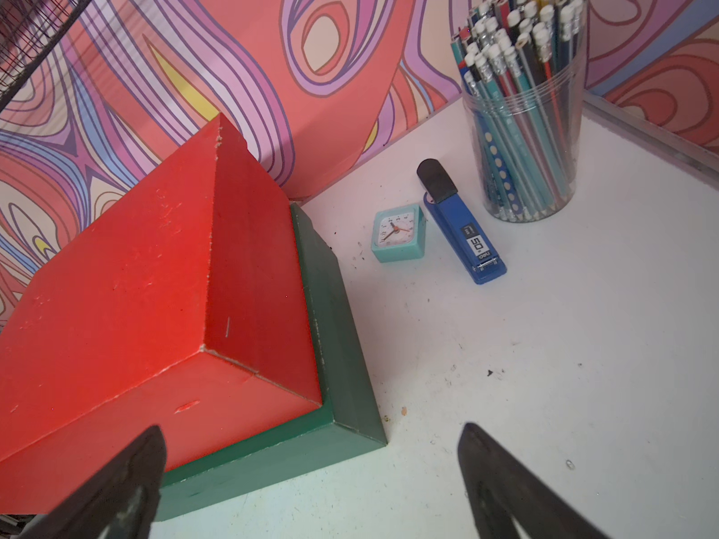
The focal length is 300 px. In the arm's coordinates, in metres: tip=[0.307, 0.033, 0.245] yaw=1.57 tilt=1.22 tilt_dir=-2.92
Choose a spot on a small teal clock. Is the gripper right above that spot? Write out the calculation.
Small teal clock: at (398, 225)
Going straight down, the gripper lands at: (460, 502)
Gap right in the picture: about 0.008 m, after correcting for the viewing angle (in raw pixels, the point is left of the landing spot)
Gap up in the picture: about 0.275 m
Picture right, in the arm's axes = (cos(yaw), sin(yaw)) = (cos(1.57), sin(1.57)) = (0.001, 1.000)
Picture up, in the arm's axes = (-sin(yaw), cos(yaw)) = (-1.000, 0.001)
Move = gap right * picture right + gap up * picture up = 0.008 * (0.001, 1.000) + 0.275 * (-1.000, 0.001) = (-0.275, 0.008) m
Target = tip + move = (0.307, 0.033) + (-0.275, 0.008) = (0.032, 0.041) m
Distance to move = sqrt((-0.275)^2 + 0.008^2) = 0.275 m
Lined up (within 0.02 m)? 0.275 >= 0.02, so no
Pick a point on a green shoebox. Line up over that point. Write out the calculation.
Green shoebox: at (335, 433)
Going straight down, the gripper lands at: (460, 502)
Gap right in the picture: about -0.063 m
Gap up in the picture: about 0.036 m
Picture right, in the arm's axes = (cos(yaw), sin(yaw)) = (cos(1.57), sin(1.57)) = (0.001, 1.000)
Picture up, in the arm's axes = (-sin(yaw), cos(yaw)) = (-1.000, 0.001)
Move = gap right * picture right + gap up * picture up = -0.063 * (0.001, 1.000) + 0.036 * (-1.000, 0.001) = (-0.036, -0.063) m
Target = tip + move = (0.307, 0.033) + (-0.036, -0.063) = (0.271, -0.030) m
Distance to move = sqrt((-0.036)^2 + (-0.063)^2) = 0.073 m
Lined up before moving (within 0.02 m)? 0.073 >= 0.02, so no
